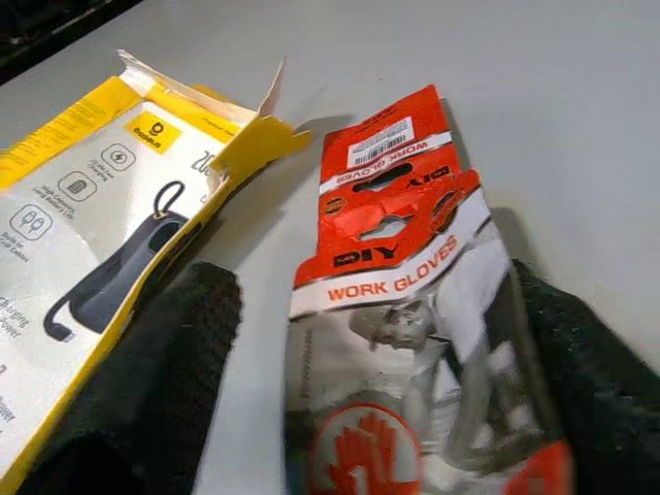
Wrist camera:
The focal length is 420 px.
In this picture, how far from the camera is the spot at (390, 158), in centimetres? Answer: 15.1 centimetres
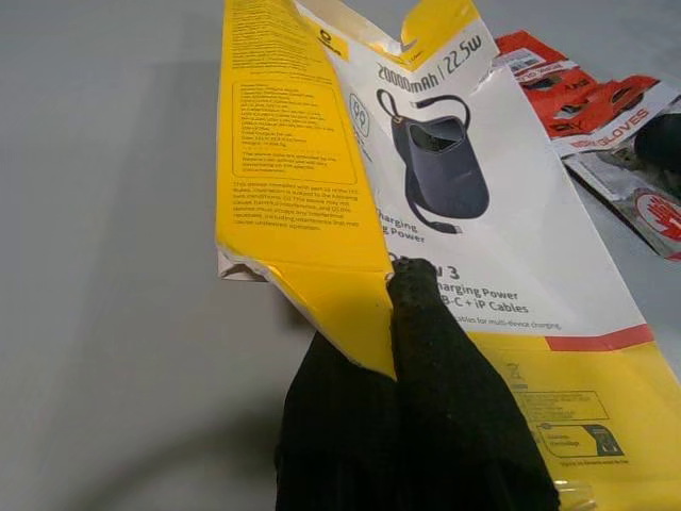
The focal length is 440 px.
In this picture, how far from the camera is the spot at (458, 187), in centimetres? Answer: 16.2 centimetres
